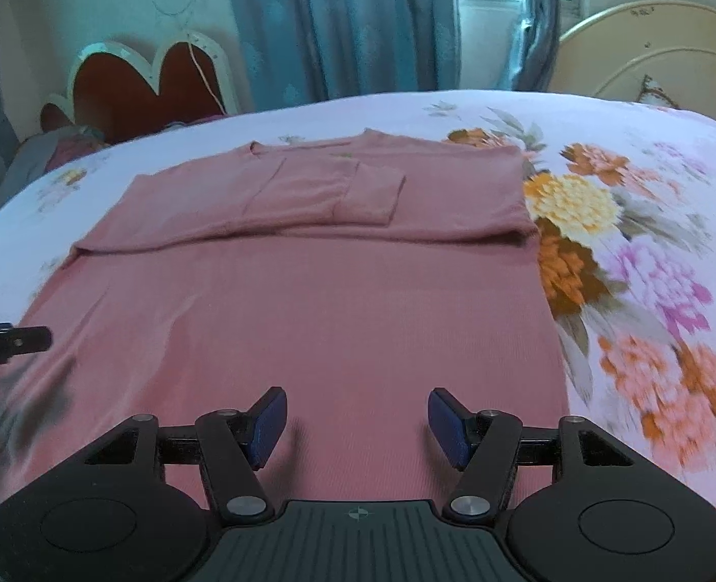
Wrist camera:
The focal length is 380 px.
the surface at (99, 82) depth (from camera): 140.1 centimetres
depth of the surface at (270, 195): 38.4 centimetres
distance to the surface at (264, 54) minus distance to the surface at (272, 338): 102.4 centimetres
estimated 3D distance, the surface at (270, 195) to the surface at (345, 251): 13.3 centimetres
